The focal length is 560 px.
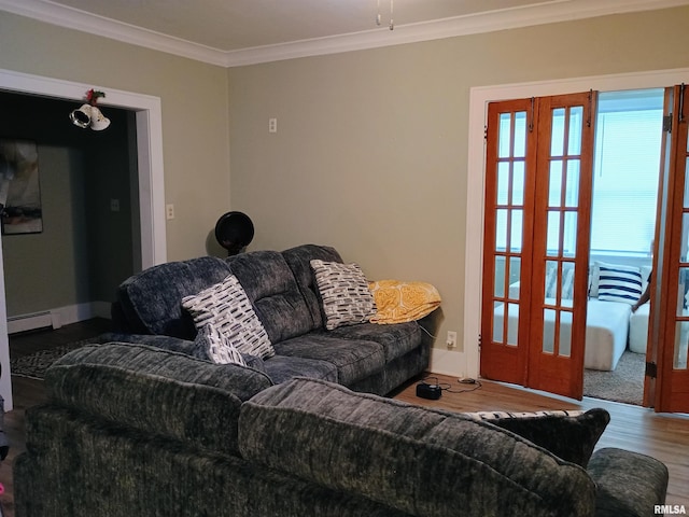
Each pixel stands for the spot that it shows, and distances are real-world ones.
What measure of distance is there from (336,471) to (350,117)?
12.2 ft

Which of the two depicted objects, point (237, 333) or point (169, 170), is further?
point (169, 170)

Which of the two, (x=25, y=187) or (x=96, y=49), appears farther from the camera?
(x=25, y=187)

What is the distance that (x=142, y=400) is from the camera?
135cm

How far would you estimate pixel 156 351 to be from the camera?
1493 millimetres

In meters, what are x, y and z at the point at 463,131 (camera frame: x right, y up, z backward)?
(0.85, 0.90, -4.01)

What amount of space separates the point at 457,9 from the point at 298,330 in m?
2.33

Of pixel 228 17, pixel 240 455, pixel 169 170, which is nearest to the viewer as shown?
pixel 240 455

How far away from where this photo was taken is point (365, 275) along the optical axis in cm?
454

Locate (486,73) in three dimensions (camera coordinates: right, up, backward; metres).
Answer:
(0.98, 1.28, -3.90)

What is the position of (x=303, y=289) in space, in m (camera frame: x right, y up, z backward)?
(-0.29, -0.21, -3.89)

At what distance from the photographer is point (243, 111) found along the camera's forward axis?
4.97m

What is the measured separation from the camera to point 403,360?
151 inches

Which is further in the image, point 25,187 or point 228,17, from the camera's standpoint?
point 25,187

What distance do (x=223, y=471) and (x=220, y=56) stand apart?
434 centimetres

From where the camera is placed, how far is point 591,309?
4.86 metres

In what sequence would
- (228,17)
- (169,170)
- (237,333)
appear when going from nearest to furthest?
(237,333) → (228,17) → (169,170)

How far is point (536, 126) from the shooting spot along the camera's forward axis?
3723 mm

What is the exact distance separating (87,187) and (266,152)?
231 cm

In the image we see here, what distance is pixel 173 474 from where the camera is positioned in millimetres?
1287

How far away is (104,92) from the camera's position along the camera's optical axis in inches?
156

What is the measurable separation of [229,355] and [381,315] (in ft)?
6.31

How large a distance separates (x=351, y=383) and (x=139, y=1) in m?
2.66
